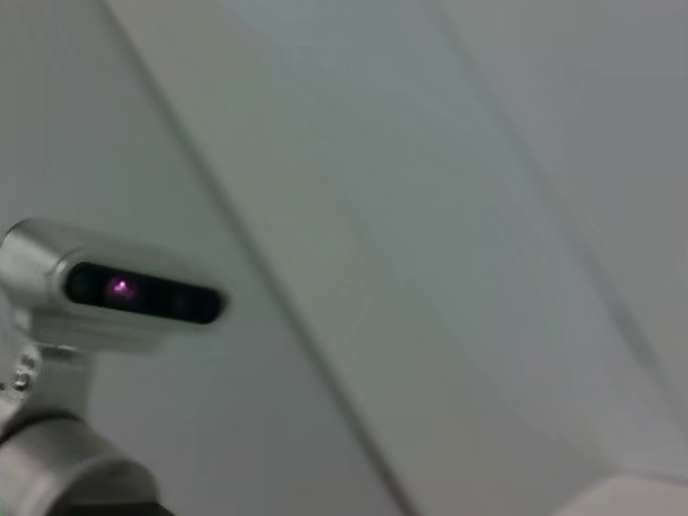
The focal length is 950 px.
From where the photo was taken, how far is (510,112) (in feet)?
2.093

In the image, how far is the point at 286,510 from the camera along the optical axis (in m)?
1.313

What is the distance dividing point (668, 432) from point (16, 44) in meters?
1.003

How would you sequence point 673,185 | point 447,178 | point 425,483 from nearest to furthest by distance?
1. point 673,185
2. point 447,178
3. point 425,483

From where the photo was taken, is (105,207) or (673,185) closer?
(673,185)

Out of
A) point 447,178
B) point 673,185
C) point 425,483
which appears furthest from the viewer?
point 425,483

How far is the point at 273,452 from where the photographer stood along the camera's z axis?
1.310 metres

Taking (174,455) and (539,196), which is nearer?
(539,196)

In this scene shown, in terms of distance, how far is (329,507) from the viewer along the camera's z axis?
1.321 meters

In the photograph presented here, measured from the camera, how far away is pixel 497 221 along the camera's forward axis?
0.717 m

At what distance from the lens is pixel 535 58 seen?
589mm

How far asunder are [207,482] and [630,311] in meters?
0.808

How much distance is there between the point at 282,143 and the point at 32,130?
47.5 centimetres

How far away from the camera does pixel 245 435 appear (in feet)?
4.280

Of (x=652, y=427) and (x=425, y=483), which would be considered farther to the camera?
(x=425, y=483)

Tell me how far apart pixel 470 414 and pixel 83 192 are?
2.147 ft

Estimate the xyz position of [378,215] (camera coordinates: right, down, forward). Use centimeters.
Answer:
(3.2, -3.9, 88.1)

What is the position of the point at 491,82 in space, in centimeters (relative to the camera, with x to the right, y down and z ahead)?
(9.8, -11.7, 63.9)

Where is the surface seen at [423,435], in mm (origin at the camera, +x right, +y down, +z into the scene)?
(87, 194, 1044)

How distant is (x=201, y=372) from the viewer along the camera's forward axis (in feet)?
4.256

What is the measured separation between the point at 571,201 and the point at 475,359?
10.36 inches

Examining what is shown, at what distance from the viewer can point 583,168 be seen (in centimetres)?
60.0

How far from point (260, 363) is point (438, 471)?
0.346 metres
